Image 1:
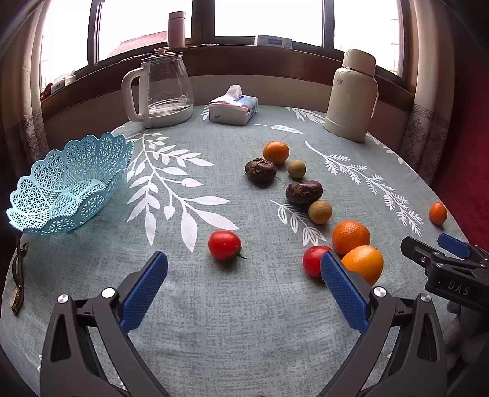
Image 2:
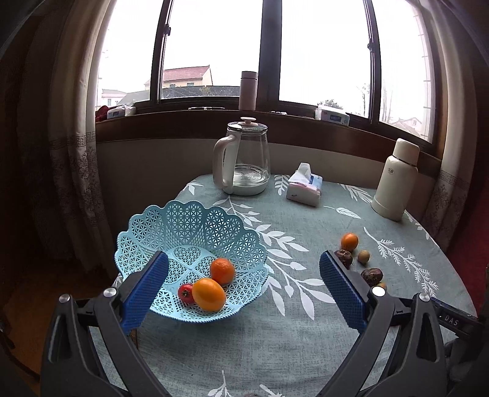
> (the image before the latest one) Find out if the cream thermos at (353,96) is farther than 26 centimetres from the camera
yes
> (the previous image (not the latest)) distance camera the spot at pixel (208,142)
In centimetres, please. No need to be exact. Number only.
32
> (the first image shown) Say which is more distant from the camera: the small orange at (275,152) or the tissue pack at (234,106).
tissue pack
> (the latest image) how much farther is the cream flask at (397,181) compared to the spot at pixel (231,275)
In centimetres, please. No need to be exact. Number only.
16
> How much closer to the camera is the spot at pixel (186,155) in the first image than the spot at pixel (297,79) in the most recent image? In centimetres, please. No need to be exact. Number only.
41
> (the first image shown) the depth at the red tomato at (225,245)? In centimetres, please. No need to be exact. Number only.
15
